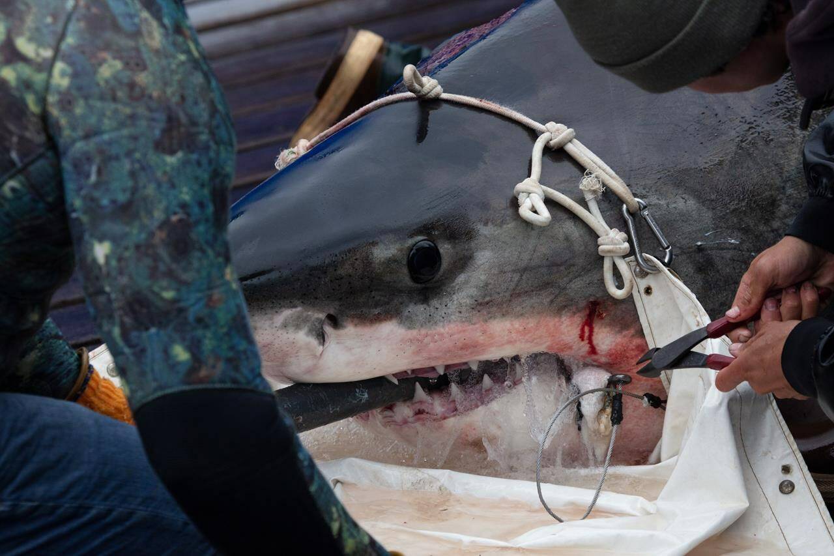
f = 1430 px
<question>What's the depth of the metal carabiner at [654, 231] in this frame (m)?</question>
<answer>The z-distance from the camera to the metal carabiner at [654, 231] is 1.56 meters.</answer>
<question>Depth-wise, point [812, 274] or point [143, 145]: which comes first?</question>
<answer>Of the two, point [812, 274] and point [143, 145], the one nearest the camera is point [143, 145].</answer>
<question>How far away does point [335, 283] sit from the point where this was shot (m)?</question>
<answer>The scene depth at point [335, 283] is 1.50 meters.</answer>
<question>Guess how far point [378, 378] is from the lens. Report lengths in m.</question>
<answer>The picture puts point [378, 378] at a depth of 1.58 meters.</answer>
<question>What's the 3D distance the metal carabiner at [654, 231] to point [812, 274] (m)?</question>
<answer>distance from the metal carabiner at [654, 231] to point [812, 274] is roughly 0.19 meters</answer>
